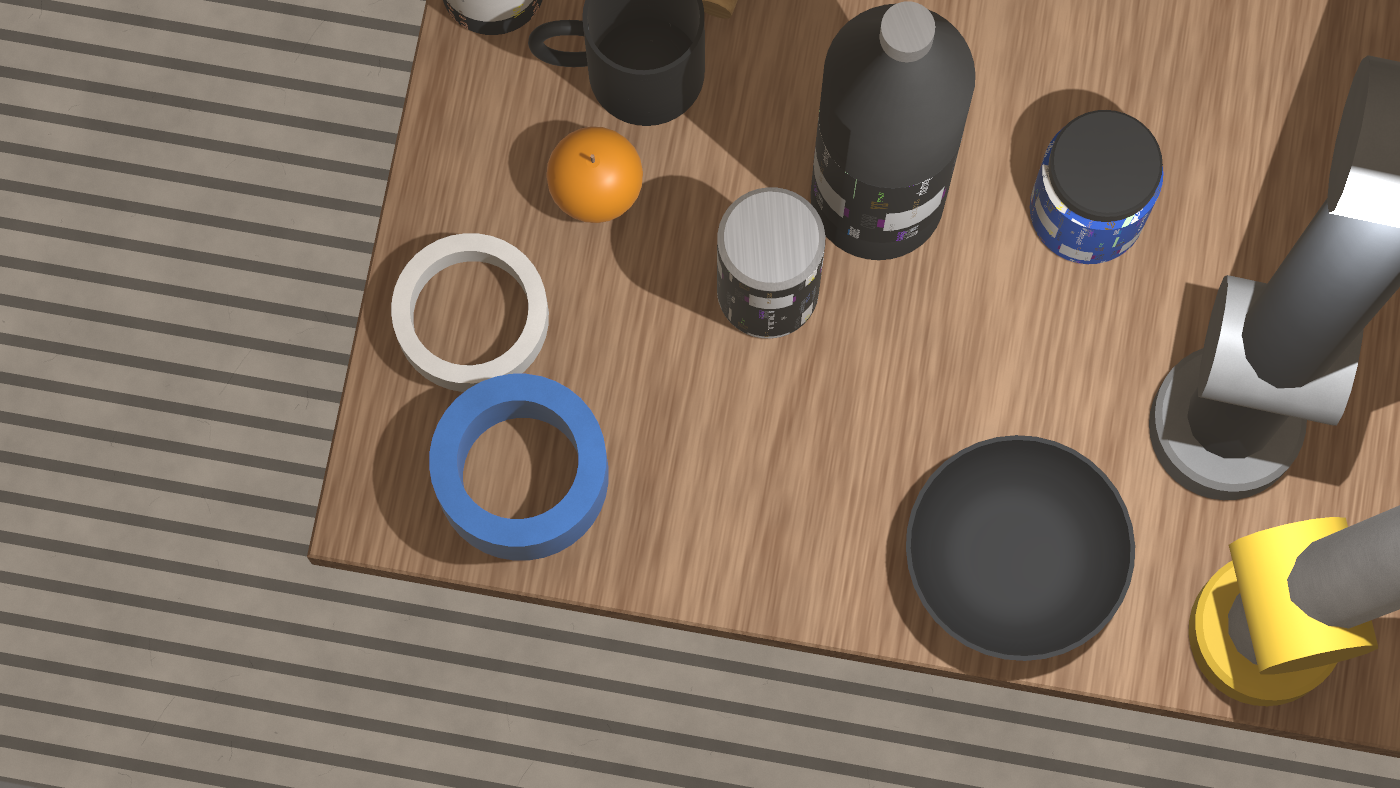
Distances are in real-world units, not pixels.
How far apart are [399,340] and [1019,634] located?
435 mm

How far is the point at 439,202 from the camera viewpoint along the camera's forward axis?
1.97 m

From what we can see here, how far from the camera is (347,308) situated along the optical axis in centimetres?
260.6

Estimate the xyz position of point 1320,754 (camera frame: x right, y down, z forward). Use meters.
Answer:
(0.517, 0.301, 2.513)

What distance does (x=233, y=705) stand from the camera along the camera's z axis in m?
2.52

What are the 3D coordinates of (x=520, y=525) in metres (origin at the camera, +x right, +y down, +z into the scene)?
(-0.111, 0.082, 1.869)

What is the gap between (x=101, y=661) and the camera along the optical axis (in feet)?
8.31

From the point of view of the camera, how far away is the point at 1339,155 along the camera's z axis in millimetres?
1376

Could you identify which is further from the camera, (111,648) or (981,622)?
(111,648)

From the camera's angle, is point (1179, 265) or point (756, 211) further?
point (1179, 265)

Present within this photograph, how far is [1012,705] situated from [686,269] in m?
0.71

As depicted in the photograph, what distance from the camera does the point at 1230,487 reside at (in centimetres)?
188.8

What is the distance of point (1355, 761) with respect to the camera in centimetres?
251.1

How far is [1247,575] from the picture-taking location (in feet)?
5.76

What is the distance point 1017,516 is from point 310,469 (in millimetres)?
848

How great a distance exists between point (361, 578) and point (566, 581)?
673 millimetres
